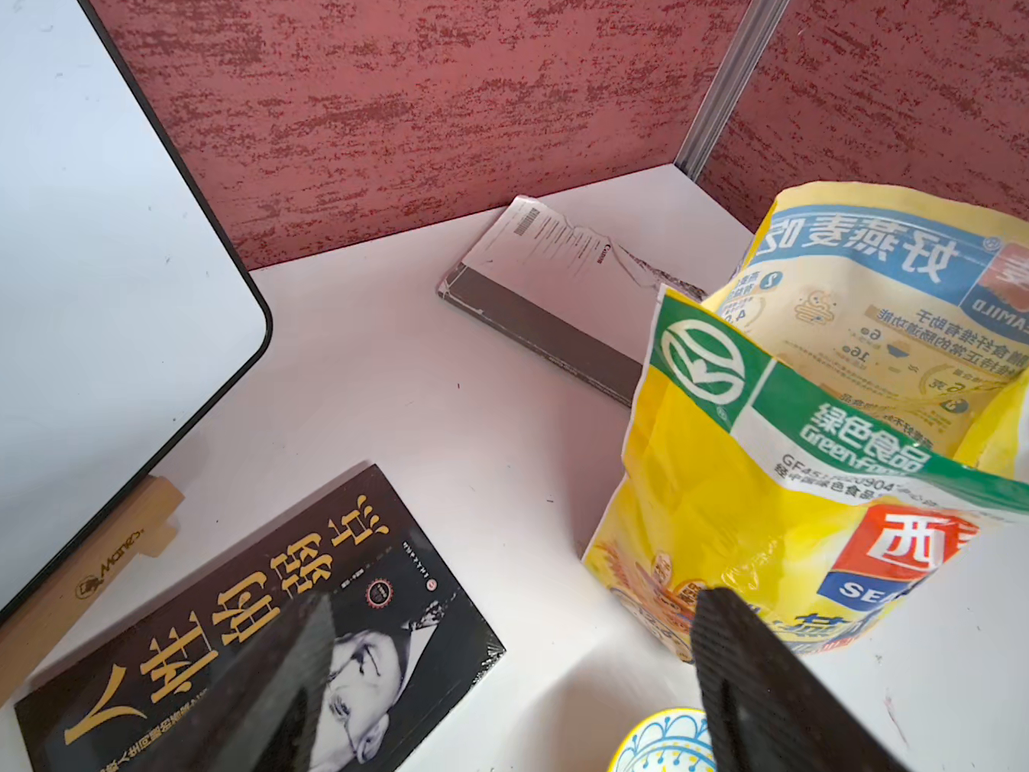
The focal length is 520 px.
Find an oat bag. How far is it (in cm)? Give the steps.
Position in the image: (902, 391)
Edge pixels: (818, 650), (975, 207)
Apparent size = √((975 - 818)² + (650 - 207)²) = 470 px
Physical size ≈ 20.2 cm
Distance = focal length × physical size / apparent size = 520 × 20.2 / 470 = 22.3 cm
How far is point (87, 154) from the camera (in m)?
0.262
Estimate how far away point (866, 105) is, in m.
0.622
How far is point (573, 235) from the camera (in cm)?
59.0
